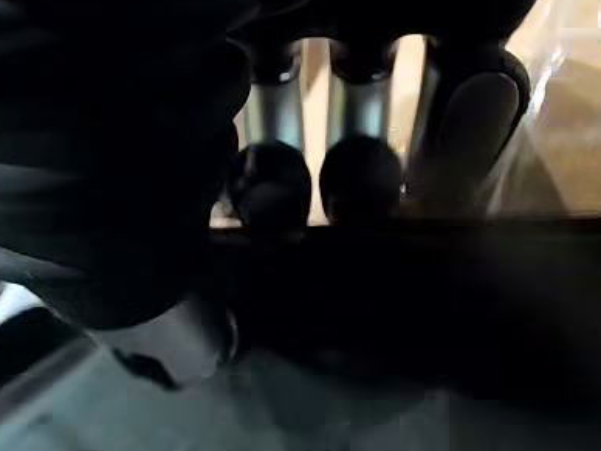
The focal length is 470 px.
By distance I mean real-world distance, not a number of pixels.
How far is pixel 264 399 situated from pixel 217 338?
0.033 metres

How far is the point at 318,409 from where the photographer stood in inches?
4.11

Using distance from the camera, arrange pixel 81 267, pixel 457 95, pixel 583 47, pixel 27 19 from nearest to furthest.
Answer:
pixel 27 19
pixel 81 267
pixel 457 95
pixel 583 47

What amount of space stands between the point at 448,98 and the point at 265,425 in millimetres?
80

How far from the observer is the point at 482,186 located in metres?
0.106

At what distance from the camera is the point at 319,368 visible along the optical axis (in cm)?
10.9

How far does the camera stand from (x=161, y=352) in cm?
7.7

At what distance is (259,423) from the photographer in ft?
0.357

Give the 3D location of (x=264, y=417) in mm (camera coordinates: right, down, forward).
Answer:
(-8, 44, 108)

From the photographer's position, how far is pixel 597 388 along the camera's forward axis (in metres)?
0.087

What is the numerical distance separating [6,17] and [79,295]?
0.123 ft

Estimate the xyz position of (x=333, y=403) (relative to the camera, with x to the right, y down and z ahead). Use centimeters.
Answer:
(0.7, 3.9, 10.3)

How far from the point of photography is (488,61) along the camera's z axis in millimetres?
80

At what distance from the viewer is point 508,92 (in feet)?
0.276

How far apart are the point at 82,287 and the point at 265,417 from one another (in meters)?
0.061

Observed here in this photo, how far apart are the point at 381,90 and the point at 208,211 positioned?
5.1 cm

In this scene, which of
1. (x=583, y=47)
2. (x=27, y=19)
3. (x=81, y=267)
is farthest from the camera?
(x=583, y=47)

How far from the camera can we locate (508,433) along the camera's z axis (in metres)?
0.087

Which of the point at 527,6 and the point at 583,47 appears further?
the point at 583,47

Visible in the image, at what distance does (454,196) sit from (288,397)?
0.059 meters

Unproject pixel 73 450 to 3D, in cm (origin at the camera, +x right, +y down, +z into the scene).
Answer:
(-6.7, 6.6, 13.6)

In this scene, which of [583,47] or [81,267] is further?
[583,47]

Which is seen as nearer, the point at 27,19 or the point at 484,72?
the point at 27,19
